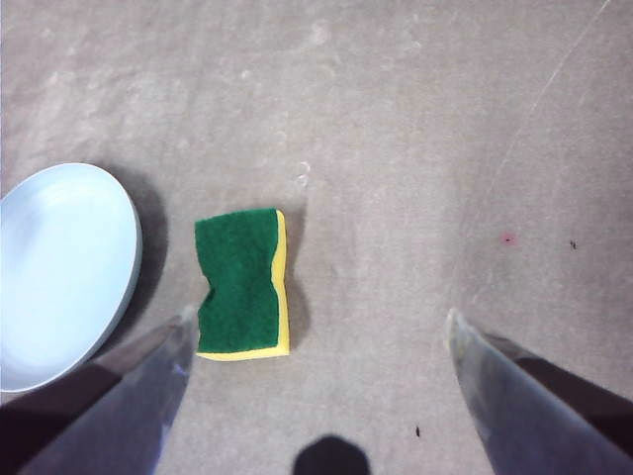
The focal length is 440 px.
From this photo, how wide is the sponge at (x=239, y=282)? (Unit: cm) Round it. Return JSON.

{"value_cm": 5}

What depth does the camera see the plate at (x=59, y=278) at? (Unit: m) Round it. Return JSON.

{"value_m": 0.39}

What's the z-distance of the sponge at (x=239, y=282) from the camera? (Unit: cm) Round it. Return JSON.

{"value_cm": 31}

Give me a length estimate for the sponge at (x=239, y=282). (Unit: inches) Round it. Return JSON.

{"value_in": 4}

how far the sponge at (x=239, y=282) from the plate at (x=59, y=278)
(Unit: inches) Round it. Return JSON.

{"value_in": 8}

